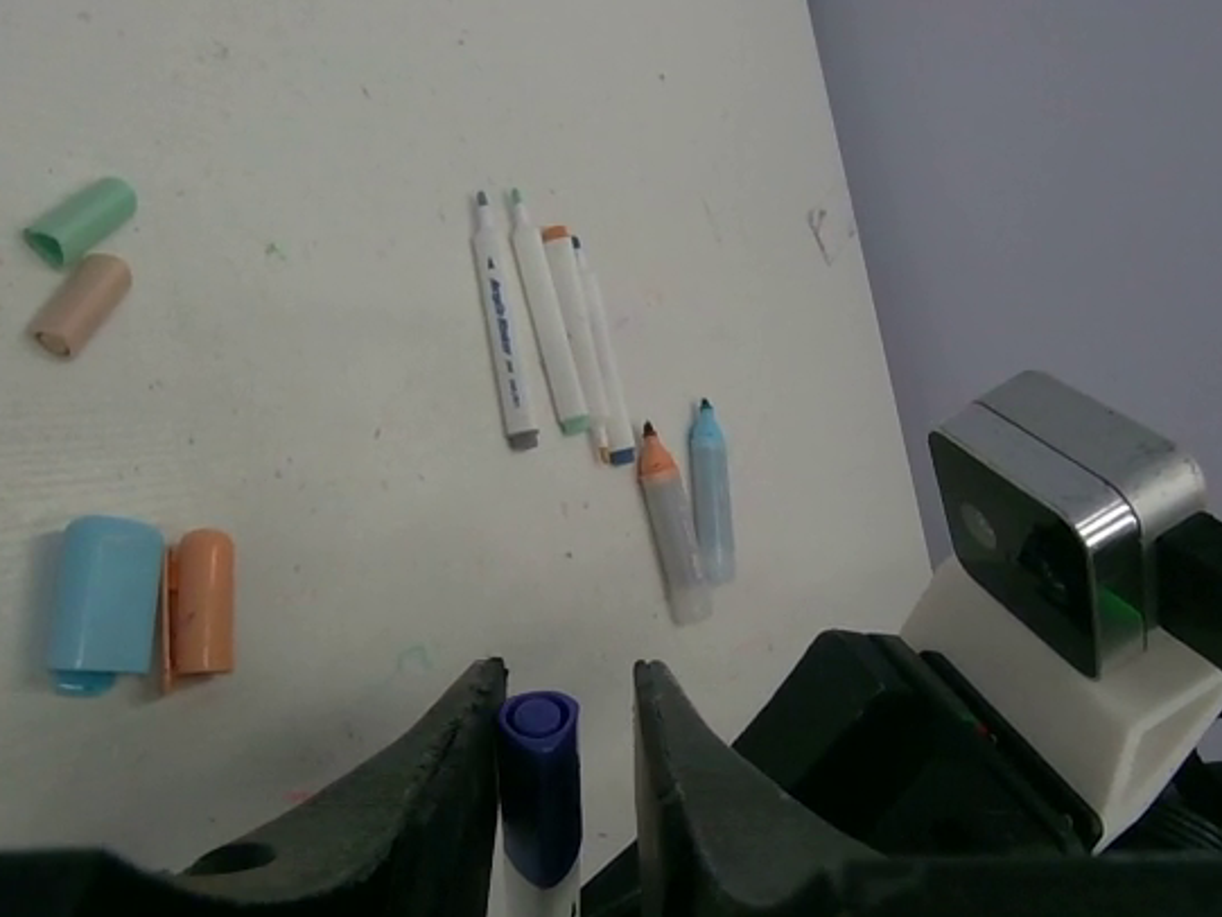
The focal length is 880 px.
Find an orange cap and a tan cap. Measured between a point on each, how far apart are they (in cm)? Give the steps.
Orange cap: at (197, 581), depth ~ 23.7 cm
Tan cap: at (98, 283), depth ~ 23.8 cm
Offset across the image ~ 8.6 cm
Depth offset = 23.8 - 23.7 = 0.1 cm
Total distance = sqrt(offset across the image**2 + depth offset**2) = sqrt(8.6**2 + 0.1**2) = 8.6 cm
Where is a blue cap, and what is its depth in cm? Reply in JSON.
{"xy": [540, 780], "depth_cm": 12.4}
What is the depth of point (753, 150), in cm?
61.5
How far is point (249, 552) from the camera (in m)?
0.27
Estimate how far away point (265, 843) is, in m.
0.07
